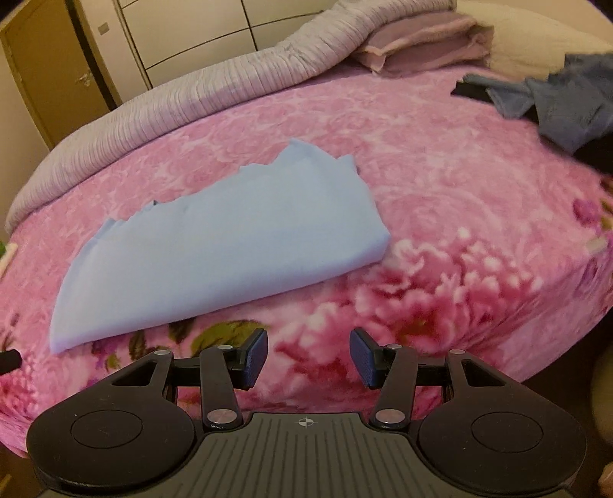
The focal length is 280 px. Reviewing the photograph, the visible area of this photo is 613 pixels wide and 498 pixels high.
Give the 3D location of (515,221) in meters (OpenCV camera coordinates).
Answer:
(0.235, -0.052, 0.253)

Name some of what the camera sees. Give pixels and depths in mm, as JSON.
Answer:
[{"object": "bedspread", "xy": [441, 184], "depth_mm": 320}]

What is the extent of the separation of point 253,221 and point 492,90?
0.65 metres

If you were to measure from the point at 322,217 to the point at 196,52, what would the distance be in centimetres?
201.2

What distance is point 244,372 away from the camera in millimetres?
92

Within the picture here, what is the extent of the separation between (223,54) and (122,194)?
5.423 feet

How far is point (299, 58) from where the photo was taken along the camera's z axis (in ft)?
2.33

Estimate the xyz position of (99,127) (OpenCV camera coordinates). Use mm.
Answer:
(-726, -497, 736)

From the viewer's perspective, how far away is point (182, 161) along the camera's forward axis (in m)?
0.57

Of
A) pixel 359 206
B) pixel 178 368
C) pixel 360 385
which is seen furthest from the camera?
pixel 359 206

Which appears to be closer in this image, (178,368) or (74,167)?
(178,368)

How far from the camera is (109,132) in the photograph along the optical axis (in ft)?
2.29

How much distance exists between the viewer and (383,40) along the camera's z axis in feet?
2.09

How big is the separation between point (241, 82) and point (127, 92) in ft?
5.03

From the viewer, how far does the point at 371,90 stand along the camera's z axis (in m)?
0.64

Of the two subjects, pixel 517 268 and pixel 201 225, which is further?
pixel 201 225

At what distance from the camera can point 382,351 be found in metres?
0.10

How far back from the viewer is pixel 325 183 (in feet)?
1.06
